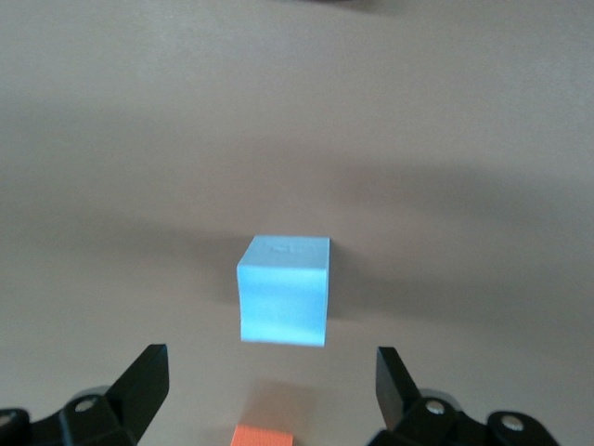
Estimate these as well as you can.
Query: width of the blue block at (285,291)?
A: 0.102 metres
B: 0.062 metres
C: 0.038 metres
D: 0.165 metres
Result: B
